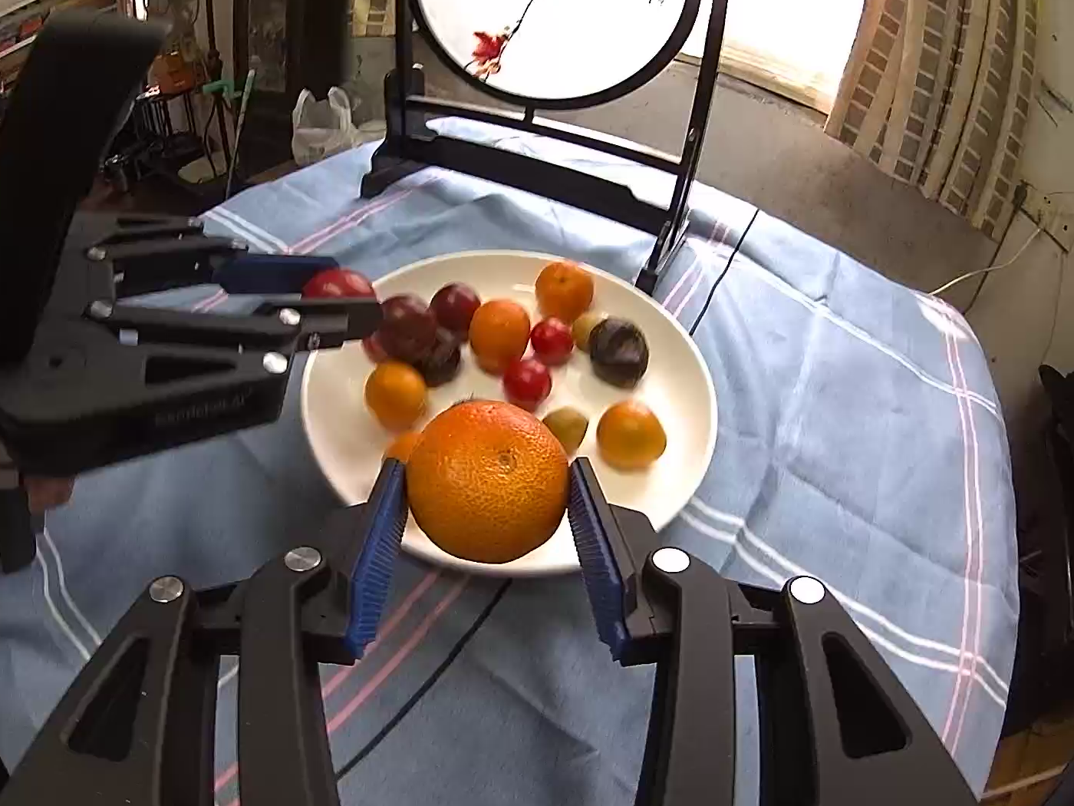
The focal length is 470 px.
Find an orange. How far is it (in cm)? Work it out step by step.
Location: (487, 470)
Opposite edges: (407, 475), (566, 487)
Span in the image = √((566 - 407)² + (487 - 475)²) = 159 px
Real span ≈ 4.0 cm
Distance = focal length · real span / span in the image = 470 · 4.0 / 159 = 11.8 cm
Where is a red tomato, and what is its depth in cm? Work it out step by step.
Location: (551, 338)
Opposite edges: (545, 319), (560, 364)
Span in the image = √((560 - 545)² + (364 - 319)²) = 47 px
Real span ≈ 3.2 cm
Distance = focal length · real span / span in the image = 470 · 3.2 / 47 = 32.0 cm
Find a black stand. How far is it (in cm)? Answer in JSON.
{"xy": [410, 148], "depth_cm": 54.3}
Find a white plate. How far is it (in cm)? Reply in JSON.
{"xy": [347, 439], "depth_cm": 26.7}
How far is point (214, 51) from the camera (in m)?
1.56
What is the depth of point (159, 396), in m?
0.09
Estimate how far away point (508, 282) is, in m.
0.38
